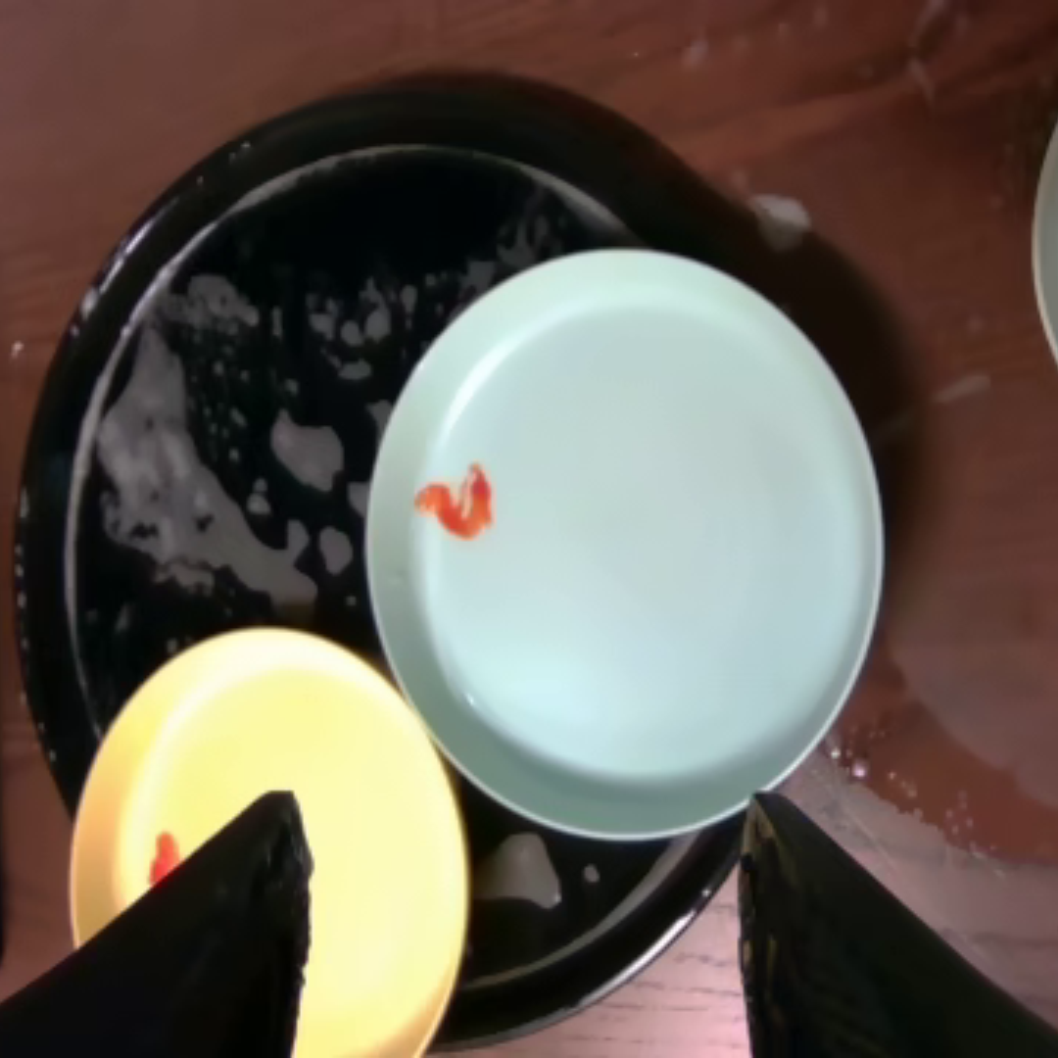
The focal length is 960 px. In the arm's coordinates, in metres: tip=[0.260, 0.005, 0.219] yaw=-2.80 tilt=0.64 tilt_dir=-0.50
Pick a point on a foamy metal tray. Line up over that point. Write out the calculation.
Foamy metal tray: at (274, 295)
Spot straight below the gripper: (827, 663)
Gap right in the picture: about -0.226 m
Gap up in the picture: about 0.141 m
Picture right, in the arm's axes = (cos(yaw), sin(yaw)) = (cos(-2.80), sin(-2.80)) = (-0.942, -0.335)
Picture up, in the arm's axes = (-sin(yaw), cos(yaw)) = (0.335, -0.942)
Move = gap right * picture right + gap up * picture up = -0.226 * (-0.942, -0.335) + 0.141 * (0.335, -0.942) = (0.260, -0.057) m
Goal = tip + move = (0.260, 0.005) + (0.260, -0.057) = (0.520, -0.052) m
Distance to move = sqrt(0.260^2 + (-0.057)^2) = 0.266 m
Already lined up (within 0.02 m)? 0.266 >= 0.02, so no
